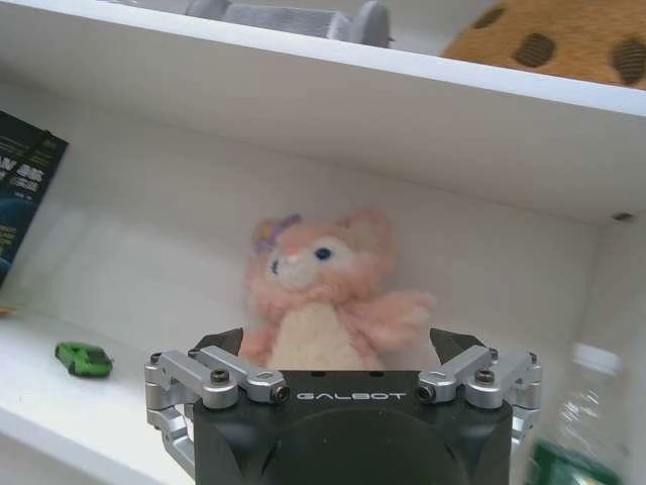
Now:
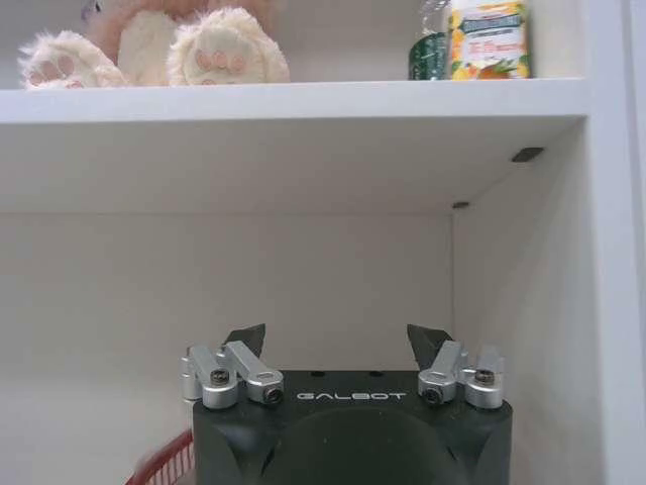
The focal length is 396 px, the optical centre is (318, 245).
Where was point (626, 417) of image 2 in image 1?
out of view
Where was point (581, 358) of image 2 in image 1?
out of view
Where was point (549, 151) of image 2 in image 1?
out of view
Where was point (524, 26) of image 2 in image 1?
out of view
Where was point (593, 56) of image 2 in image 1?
out of view
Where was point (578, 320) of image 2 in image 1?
out of view
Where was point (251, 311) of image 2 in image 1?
out of view
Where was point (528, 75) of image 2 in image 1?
out of view
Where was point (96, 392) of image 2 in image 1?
out of view
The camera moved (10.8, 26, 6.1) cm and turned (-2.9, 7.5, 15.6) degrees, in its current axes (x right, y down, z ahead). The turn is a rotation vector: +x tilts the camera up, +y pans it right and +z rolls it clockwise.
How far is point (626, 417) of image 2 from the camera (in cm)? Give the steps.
Same point in image 1: out of view, so can't triangulate
Estimated depth: about 17.4 cm
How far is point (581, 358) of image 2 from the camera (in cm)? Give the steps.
Same point in image 1: out of view, so can't triangulate
Estimated depth: about 18.3 cm
